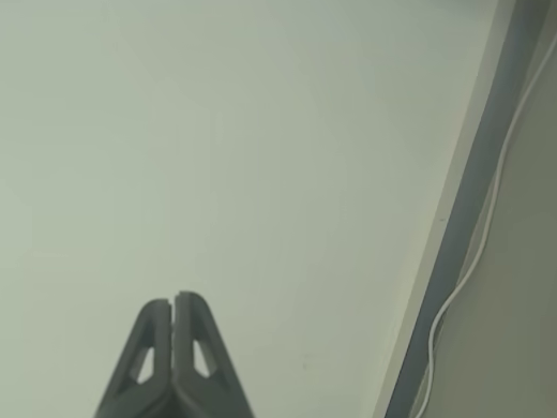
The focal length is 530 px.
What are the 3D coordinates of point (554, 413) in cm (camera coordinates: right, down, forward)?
(32.2, 24.4, 67.4)

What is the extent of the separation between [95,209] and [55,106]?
13.8 cm

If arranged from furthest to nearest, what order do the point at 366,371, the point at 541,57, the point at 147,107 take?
the point at 366,371 > the point at 541,57 > the point at 147,107

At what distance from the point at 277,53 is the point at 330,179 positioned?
0.183 m

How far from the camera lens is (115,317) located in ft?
2.379

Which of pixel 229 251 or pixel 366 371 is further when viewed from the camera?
pixel 366 371

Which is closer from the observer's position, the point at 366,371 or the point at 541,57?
the point at 541,57

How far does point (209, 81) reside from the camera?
65.1cm

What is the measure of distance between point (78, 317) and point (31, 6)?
1.330 ft

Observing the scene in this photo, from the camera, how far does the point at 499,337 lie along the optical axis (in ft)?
2.526

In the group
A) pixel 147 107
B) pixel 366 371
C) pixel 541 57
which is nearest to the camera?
pixel 147 107

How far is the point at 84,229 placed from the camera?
66.5cm

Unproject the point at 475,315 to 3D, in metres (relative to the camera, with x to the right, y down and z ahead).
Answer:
(0.278, 0.157, 0.822)

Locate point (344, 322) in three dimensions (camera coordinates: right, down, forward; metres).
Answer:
(0.099, 0.177, 0.847)

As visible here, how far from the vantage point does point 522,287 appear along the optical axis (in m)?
0.740

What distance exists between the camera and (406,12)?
2.298ft

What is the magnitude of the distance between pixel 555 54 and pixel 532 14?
0.059 m

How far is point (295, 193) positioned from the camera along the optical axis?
0.741 m

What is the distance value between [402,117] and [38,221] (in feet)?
1.620

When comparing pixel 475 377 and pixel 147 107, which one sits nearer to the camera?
pixel 147 107

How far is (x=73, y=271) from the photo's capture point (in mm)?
681

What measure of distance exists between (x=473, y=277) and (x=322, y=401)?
1.015 ft

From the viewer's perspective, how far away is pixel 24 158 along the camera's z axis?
0.610 meters
